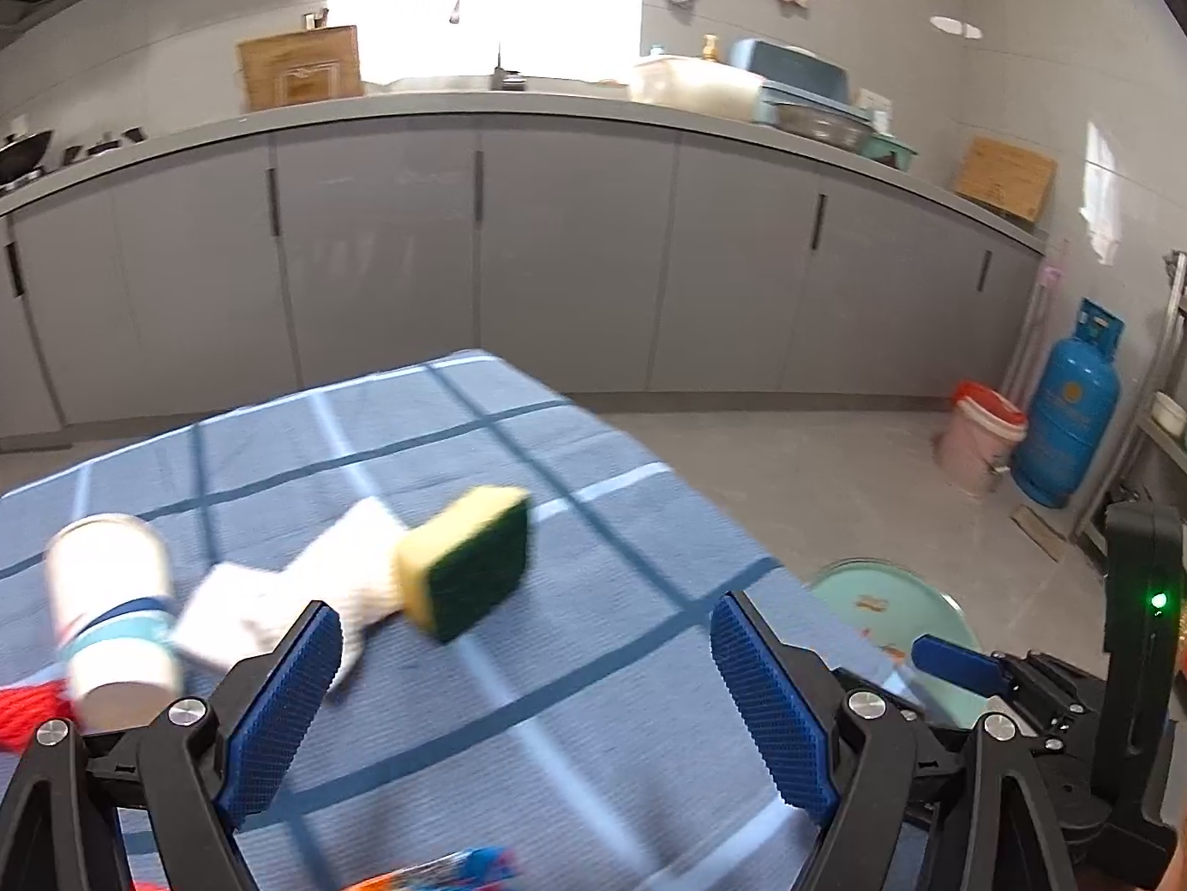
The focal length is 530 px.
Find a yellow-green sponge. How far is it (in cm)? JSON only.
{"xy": [472, 563], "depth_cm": 22.5}
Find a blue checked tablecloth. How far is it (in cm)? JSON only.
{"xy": [571, 756], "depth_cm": 19.1}
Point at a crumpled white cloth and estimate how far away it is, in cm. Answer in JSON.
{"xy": [322, 585], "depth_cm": 21.0}
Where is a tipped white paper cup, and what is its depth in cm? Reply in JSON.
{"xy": [112, 615], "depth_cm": 16.5}
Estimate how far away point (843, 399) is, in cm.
140.0
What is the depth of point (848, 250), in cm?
111.3
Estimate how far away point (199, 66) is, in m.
1.055
